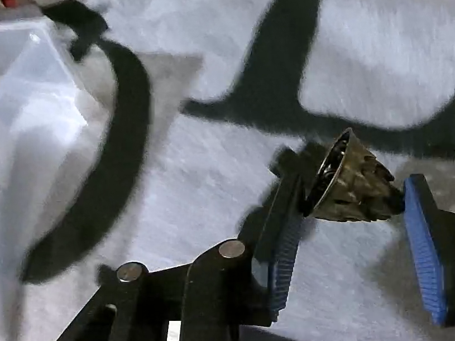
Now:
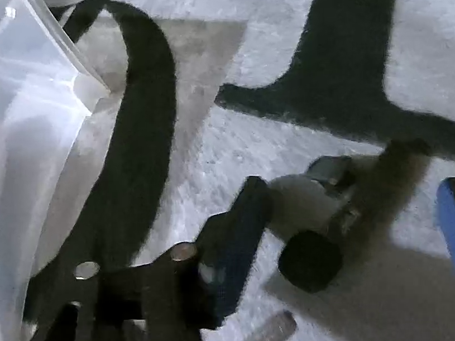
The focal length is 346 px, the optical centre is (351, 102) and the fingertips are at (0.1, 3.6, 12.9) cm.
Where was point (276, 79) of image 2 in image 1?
[222, 94]
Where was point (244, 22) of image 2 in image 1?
[201, 54]
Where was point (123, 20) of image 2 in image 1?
[111, 53]
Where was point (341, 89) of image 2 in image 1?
[267, 99]
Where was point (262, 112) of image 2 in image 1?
[210, 117]
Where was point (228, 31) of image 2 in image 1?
[189, 61]
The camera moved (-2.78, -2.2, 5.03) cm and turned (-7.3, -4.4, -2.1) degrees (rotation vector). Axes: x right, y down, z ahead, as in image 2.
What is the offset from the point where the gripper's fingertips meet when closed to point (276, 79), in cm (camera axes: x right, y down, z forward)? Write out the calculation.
Same point in image 1: (222, 94)
Lens distortion: small
Without the rotation = (222, 94) rotated by (7.3, 4.4, 2.1) degrees = (251, 46)
Parallax in y = 46 - 79 = -33 px
Pixels from centre = 46 - 102 = -56 px
Depth = (focal length * move down - pixels from centre * move ahead) / parallax = (346 * (-2.2) - (-56) * 5.03) / (-33) = (-761.2 - (-281.68)) / (-33) = -479.52 / (-33) = 14.5 cm
Right of the camera = (x - centre x) * depth / focal length = (276 - 351) * 14.5 / 346 = -3.1 cm
Down from the camera = (y - centre y) * depth / focal length = (79 - 102) * 14.5 / 346 = -1.0 cm
Offset = (right, down, depth) - fingertips = (-3.1, -1.0, 14.5) - (0.1, 3.6, 12.9) = (-3.2, -4.6, 1.6) cm
Would the fingertips close on that exact spot? no
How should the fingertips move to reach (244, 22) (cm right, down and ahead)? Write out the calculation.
Same point in image 1: (201, 54)
Lens distortion: noticeable, but triangulation still works here
Without the rotation = (201, 54) rotated by (7.3, 4.4, 2.1) degrees = (231, 5)
Parallax in y = 5 - 22 = -17 px
Pixels from centre = 5 - 102 = -97 px
Depth = (focal length * move down - pixels from centre * move ahead) / parallax = (346 * (-2.2) - (-97) * 5.03) / (-17) = (-761.2 - (-487.91)) / (-17) = -273.29 / (-17) = 16.1 cm
Right of the camera ~ -5.2 cm
Down from the camera ~ -4.0 cm
Offset = (right, down, depth) - fingertips = (-5.2, -4.0, 16.1) - (0.1, 3.6, 12.9) = (-5.3, -7.6, 3.2) cm
Would the fingertips close on that exact spot? no
